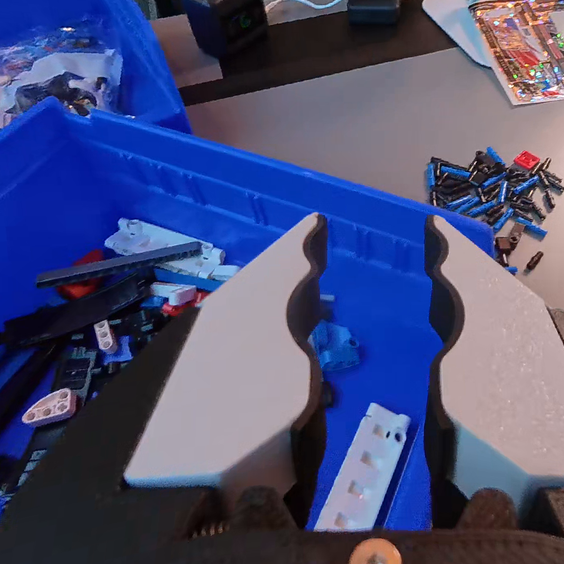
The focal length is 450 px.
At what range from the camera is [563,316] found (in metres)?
0.08

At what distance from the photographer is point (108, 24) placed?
0.54 m

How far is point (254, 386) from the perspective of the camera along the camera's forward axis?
0.08 m

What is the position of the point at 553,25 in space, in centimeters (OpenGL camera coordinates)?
(29.3, 27.8, -41.6)

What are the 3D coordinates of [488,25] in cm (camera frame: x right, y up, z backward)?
(22.3, 27.7, -43.0)

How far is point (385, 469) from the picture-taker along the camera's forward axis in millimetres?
235

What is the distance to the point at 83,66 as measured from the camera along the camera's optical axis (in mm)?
461

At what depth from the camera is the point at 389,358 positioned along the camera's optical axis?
27.4 centimetres

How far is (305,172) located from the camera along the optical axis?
23.5 cm

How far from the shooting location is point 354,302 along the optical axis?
0.979ft

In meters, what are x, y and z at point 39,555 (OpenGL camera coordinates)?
(-0.027, -0.033, -0.064)

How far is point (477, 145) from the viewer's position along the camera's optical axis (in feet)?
1.17
